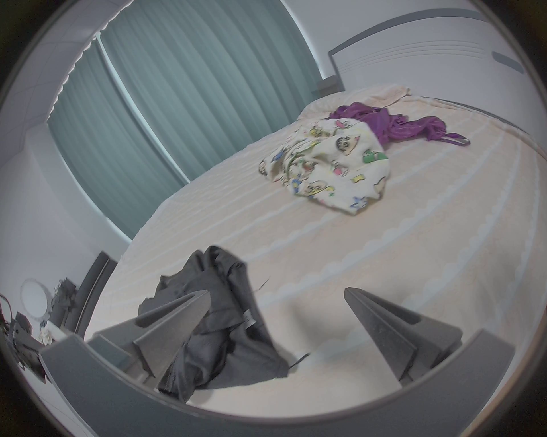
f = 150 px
- Does point (x=250, y=343) appear closer to the camera than point (x=276, y=142) in this picture? True or false?
- True.
- Which has the larger distance to the camera, point (x=232, y=276) or point (x=322, y=168)?
- Point (x=322, y=168).
- how far behind point (x=162, y=288), depth-wise, is point (x=140, y=174)?
- About 109.6 cm.
- I'm wondering how far point (x=140, y=174) is from point (x=232, y=276).
- About 198.4 cm.
- depth of point (x=253, y=280)
- About 19.7 cm.
- Find the distance between point (x=253, y=280) and point (x=250, y=343).
- About 8.5 cm.
